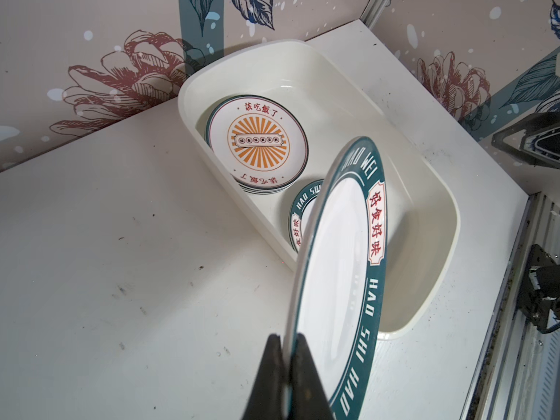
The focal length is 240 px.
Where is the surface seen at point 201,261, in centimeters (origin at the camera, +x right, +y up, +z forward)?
(-11.5, -7.0, 36.4)

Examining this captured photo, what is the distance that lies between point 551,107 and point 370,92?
0.45 meters

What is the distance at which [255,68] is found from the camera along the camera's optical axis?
0.45m

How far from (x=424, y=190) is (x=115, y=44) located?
0.56 m

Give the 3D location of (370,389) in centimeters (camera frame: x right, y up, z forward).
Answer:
(13.7, -25.3, 37.4)

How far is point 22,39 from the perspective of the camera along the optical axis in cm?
26.1

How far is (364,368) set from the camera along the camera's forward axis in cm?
19.8

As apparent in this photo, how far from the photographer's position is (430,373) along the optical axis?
1.350 feet

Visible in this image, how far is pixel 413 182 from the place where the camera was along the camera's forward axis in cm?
48.7

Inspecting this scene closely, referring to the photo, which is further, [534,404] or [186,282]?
[534,404]

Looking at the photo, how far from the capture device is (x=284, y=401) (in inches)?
2.81

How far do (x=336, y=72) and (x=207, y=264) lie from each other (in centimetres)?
41.0

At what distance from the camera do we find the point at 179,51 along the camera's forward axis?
15.92 inches

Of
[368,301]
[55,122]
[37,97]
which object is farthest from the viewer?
[55,122]

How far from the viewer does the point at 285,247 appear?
1.018ft

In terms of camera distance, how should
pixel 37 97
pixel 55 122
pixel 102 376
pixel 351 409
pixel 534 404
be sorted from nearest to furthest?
pixel 351 409, pixel 102 376, pixel 37 97, pixel 55 122, pixel 534 404

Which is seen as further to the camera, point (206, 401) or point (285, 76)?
point (285, 76)

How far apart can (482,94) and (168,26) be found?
0.81m

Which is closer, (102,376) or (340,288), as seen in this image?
(340,288)

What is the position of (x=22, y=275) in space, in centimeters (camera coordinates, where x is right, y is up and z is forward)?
(-30.6, -7.2, 29.9)

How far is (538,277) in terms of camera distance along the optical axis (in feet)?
1.78

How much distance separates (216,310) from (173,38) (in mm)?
391

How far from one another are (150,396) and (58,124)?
35.9 cm
